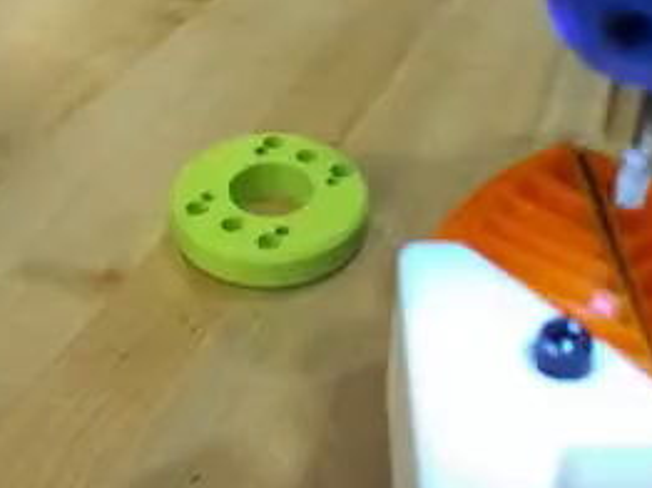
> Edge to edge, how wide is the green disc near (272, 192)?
0.086 metres
